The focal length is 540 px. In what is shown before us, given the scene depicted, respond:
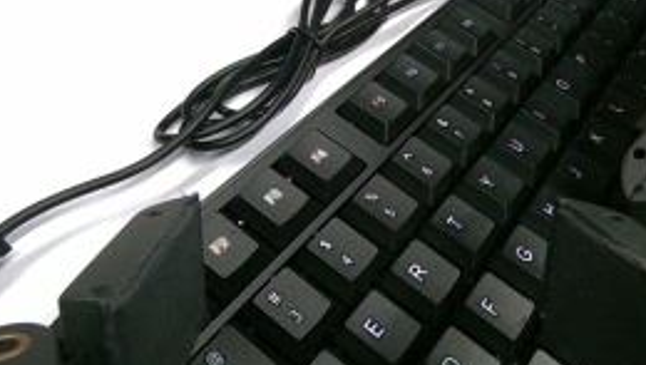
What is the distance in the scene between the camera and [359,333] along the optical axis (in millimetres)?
120

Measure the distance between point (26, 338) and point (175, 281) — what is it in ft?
0.077

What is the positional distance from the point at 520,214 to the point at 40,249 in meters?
0.133

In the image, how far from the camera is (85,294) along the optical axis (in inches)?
2.63

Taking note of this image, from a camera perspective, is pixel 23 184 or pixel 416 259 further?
pixel 23 184

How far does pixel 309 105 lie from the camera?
191mm

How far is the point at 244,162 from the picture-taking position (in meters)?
0.172

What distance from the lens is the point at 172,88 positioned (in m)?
0.188

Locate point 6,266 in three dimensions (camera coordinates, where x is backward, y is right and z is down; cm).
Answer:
(-14.1, -8.3, 2.2)

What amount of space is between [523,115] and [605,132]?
0.027 meters

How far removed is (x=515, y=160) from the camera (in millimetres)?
160

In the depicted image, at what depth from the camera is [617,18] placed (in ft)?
0.705

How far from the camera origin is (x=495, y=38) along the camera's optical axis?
0.652 ft

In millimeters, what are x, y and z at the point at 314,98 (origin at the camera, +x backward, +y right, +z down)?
(-194, -3, -30)

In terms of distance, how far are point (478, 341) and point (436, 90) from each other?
83 millimetres

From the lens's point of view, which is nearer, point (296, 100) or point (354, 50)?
point (296, 100)

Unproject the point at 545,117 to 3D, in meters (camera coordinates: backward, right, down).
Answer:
(-0.172, 0.071, -0.021)

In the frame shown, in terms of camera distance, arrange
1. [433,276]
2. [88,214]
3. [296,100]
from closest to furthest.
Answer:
1. [433,276]
2. [88,214]
3. [296,100]

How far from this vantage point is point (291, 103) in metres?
0.191

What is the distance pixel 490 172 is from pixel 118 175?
0.105 meters

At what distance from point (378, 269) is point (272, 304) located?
0.095 feet

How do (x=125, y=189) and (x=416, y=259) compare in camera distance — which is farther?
(x=125, y=189)

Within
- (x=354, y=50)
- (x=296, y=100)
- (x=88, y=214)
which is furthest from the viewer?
(x=354, y=50)
